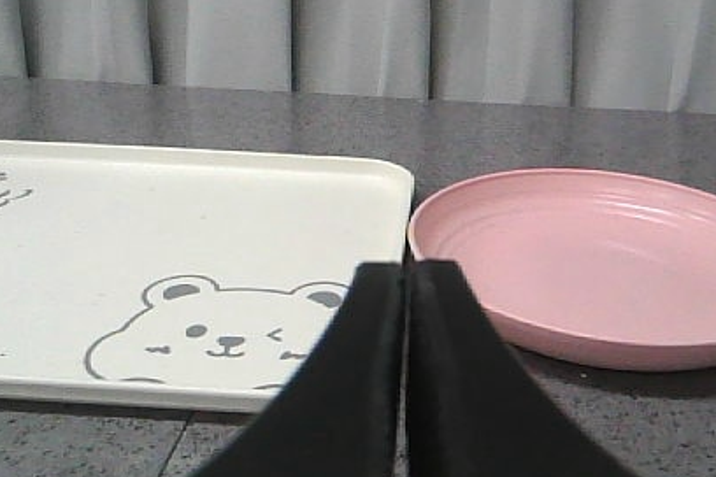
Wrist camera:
> In normalised coordinates running from -1 at the right edge to +1 at the left edge, is the pink plate located at (x=595, y=267)'s horizontal coordinate positive or negative?
negative
> To drag the tray located at (x=155, y=276) toward the centre of the photo, which way should it be pulled, right or left?
right
